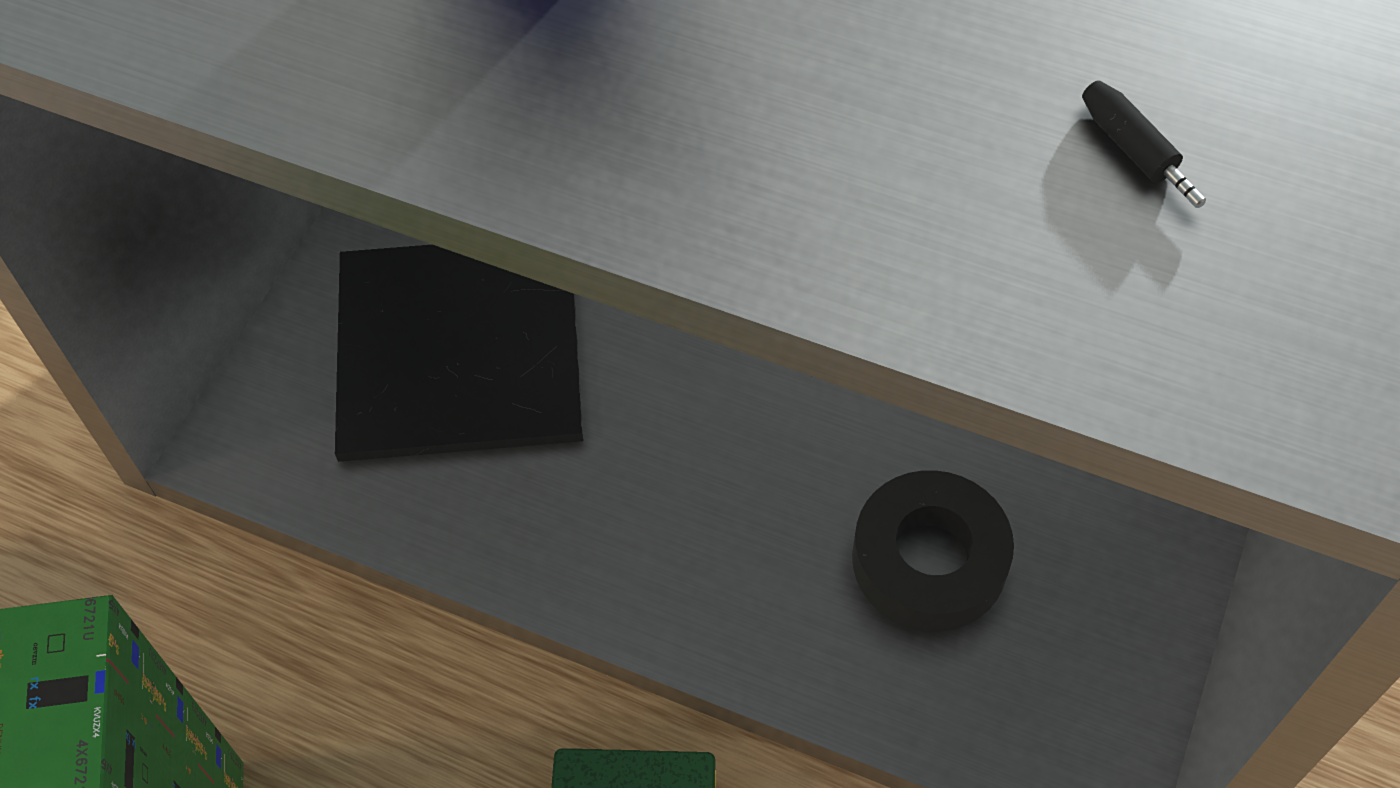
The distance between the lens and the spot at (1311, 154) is forty-six centimetres.
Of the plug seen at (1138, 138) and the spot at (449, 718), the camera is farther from the spot at (449, 718).
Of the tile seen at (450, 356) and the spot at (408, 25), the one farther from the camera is the tile seen at (450, 356).
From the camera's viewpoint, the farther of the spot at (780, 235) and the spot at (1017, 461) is the spot at (1017, 461).
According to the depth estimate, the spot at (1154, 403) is forty-two centimetres from the camera.
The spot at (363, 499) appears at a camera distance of seventy-four centimetres.
